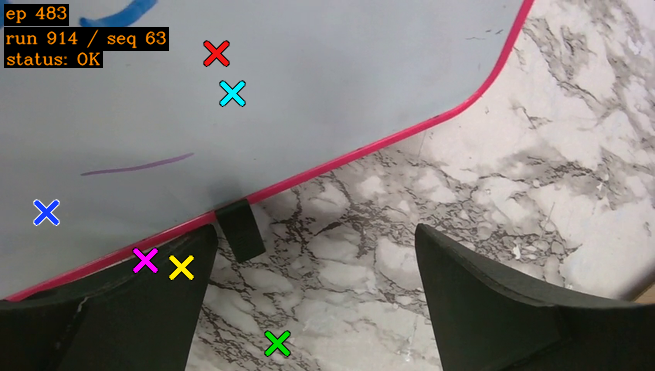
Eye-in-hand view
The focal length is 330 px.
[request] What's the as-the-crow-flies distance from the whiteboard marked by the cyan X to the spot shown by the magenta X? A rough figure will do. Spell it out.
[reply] Six centimetres
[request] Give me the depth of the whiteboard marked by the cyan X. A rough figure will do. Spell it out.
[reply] Ten centimetres
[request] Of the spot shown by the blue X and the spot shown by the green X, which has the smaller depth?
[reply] The spot shown by the blue X
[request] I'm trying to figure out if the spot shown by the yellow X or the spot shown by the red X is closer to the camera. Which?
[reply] The spot shown by the red X
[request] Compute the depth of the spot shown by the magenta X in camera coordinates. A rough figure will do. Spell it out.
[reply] Ten centimetres
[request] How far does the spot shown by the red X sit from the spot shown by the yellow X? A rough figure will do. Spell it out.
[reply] Seven centimetres
